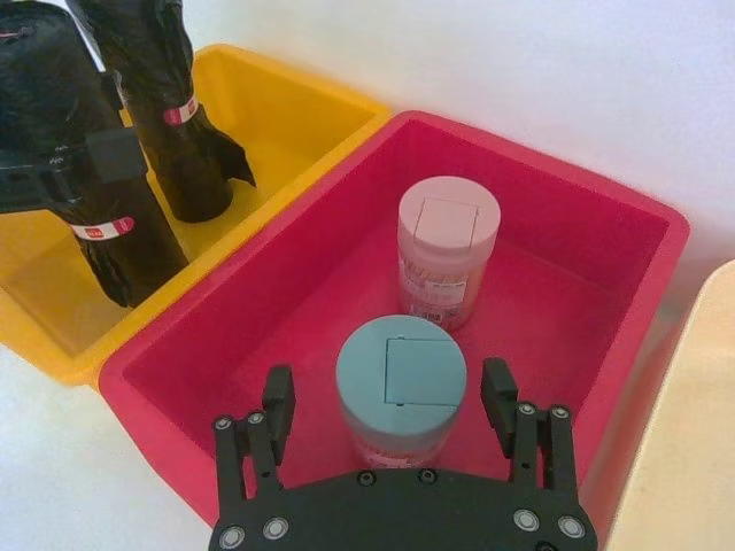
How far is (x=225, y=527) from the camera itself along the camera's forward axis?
9.9 cm

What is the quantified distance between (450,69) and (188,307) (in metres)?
0.21

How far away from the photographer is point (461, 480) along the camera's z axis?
0.11 meters

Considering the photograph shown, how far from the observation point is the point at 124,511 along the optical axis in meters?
0.22

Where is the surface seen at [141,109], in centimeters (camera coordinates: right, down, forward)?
(-13.1, -9.5, 25.7)

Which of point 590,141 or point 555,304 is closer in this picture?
point 590,141

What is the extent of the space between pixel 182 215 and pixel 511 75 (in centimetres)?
23.8

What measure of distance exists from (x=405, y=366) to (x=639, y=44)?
0.19 metres

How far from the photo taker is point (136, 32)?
0.732 feet

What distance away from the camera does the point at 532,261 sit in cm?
29.8

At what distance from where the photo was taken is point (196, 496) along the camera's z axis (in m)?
0.16

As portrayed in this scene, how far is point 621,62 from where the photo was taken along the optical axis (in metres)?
0.22

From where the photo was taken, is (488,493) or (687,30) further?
(687,30)

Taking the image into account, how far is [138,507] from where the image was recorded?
0.23 m

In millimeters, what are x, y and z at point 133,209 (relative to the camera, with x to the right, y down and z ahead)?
(-125, -35, 237)

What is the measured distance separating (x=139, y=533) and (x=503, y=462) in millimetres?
185

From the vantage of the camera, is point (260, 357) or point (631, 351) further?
point (260, 357)

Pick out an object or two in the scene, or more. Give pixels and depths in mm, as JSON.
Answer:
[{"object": "red bin", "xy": [540, 161], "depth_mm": 266}, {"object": "blue-grey-lidded jar", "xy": [402, 373], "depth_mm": 168}, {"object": "pink-lidded jar", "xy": [448, 247], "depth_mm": 209}]
